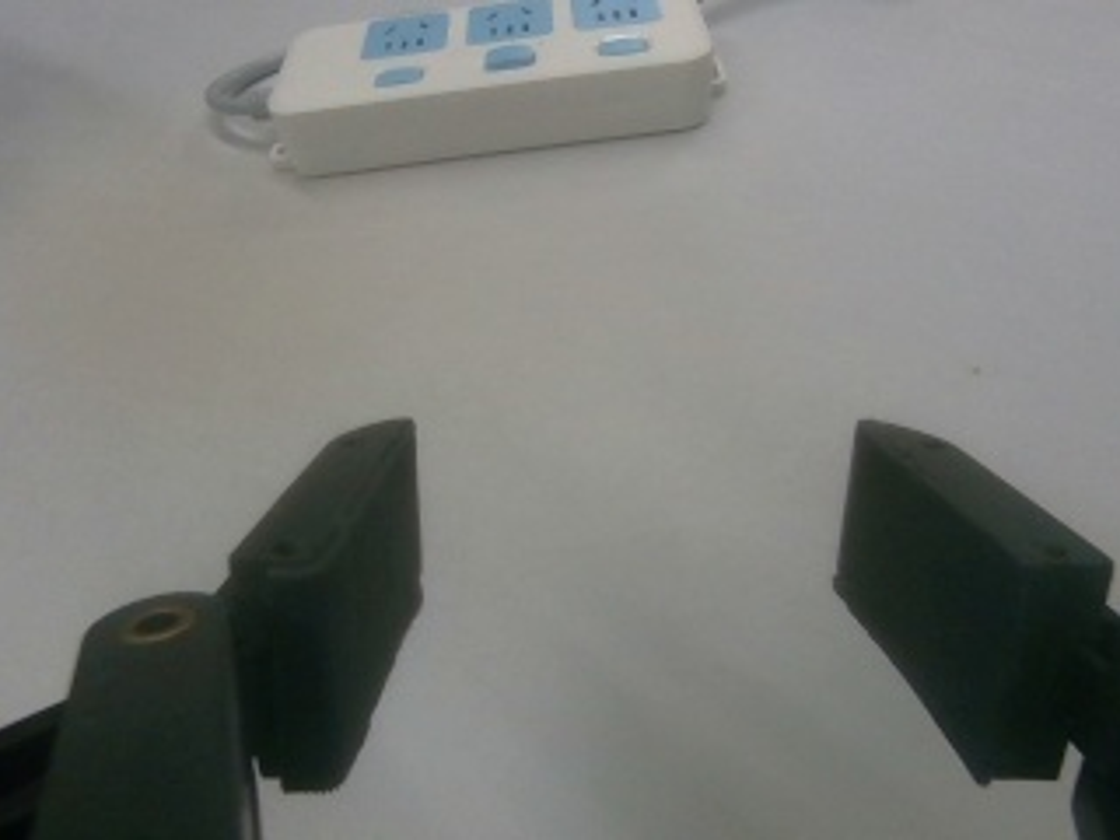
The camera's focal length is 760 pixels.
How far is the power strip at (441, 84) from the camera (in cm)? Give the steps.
Actual span ≈ 16.3 cm
Edges: (271, 106), (712, 50)
Span in pixels = √((712 − 271)² + (106 − 50)²) = 445 px
Depth = focal length × actual span / span in pixels = 760 × 16.3 / 445 = 27.8 cm
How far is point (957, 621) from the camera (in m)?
0.076
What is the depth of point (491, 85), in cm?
27.3
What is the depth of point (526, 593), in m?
0.179
